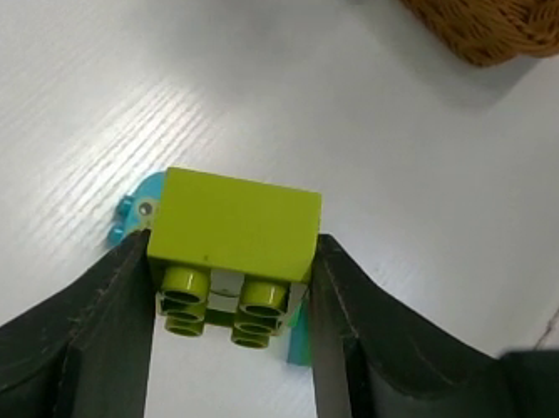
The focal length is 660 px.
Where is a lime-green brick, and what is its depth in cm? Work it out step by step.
Location: (215, 223)
Opposite edges: (154, 221), (313, 250)
Size in the image = √((313 - 154)² + (250 - 221)²) = 162 px
Physical size ≈ 3.1 cm
Depth = focal length · physical size / size in the image = 660 · 3.1 / 162 = 12.6 cm
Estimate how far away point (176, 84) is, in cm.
39.6
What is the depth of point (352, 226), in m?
0.416
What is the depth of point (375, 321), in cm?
9.2
